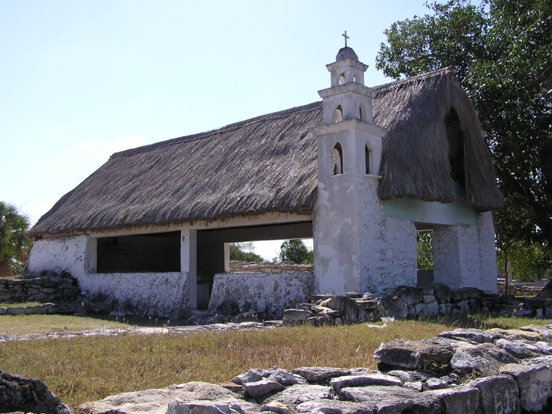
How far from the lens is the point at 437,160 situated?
504 inches

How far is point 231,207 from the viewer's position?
1288 cm

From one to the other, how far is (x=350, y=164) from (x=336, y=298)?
10.1 feet

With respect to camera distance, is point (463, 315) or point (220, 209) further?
point (220, 209)

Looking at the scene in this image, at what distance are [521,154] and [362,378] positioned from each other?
1410 centimetres

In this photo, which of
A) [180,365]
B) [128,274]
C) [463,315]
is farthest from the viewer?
[128,274]

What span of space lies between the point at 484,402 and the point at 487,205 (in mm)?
10033

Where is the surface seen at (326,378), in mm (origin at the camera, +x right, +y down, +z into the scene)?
(391, 1338, 4477)

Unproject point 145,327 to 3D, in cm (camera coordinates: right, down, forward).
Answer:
(-253, 233, 1112)

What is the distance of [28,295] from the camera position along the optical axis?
16.2 metres

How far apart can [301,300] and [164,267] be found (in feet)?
33.3

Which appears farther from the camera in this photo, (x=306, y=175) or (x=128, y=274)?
(x=128, y=274)

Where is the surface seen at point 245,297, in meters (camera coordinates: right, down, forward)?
(-0.67, 1.99, 12.70)

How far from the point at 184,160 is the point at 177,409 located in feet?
46.6

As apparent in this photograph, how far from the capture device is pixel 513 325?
9203 mm

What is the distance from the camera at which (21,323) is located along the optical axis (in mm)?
11906

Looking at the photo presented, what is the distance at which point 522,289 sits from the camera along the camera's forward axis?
71.4 ft

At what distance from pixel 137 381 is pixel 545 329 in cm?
510

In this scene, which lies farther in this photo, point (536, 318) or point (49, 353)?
point (536, 318)

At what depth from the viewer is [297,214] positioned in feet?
40.2

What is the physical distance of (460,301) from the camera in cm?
1141

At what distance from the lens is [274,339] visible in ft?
22.8

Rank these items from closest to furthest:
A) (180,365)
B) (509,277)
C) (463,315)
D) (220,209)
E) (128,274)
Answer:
(180,365) → (463,315) → (220,209) → (128,274) → (509,277)
